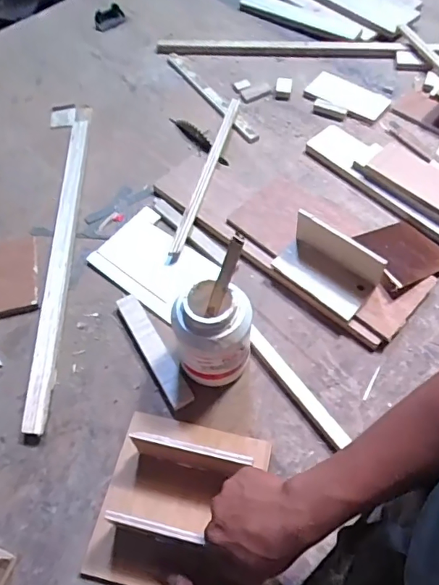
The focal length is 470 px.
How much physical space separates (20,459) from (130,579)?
0.671 ft

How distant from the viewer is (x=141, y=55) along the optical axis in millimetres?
1094

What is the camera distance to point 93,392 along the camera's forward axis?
651mm

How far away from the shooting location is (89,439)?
611mm

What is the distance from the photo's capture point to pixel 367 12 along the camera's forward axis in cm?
115.1

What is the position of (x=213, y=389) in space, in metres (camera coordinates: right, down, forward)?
(-0.008, 0.132, 0.643)

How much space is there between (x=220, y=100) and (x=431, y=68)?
0.452m

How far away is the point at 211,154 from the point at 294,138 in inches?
6.84

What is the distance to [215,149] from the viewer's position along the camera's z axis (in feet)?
2.866

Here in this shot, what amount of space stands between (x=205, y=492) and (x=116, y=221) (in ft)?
1.538

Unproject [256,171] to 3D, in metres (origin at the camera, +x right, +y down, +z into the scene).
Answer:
(0.069, -0.222, 0.857)

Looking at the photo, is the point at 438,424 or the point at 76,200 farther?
the point at 76,200

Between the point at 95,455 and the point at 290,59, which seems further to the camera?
the point at 290,59

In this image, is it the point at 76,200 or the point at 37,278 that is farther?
the point at 76,200

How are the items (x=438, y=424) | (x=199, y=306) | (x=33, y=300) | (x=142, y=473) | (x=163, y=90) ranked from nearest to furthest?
(x=438, y=424) → (x=142, y=473) → (x=199, y=306) → (x=33, y=300) → (x=163, y=90)

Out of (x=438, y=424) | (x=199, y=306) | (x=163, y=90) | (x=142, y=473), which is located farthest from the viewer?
(x=163, y=90)

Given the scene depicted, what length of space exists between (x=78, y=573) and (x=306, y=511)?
301mm

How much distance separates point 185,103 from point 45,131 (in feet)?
0.971

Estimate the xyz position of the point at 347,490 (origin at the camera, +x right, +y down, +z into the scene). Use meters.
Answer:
(0.104, 0.160, 0.381)

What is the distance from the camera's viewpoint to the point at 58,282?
2.377 feet

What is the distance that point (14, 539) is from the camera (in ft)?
1.824

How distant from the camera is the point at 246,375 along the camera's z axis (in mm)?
655

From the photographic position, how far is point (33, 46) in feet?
3.628
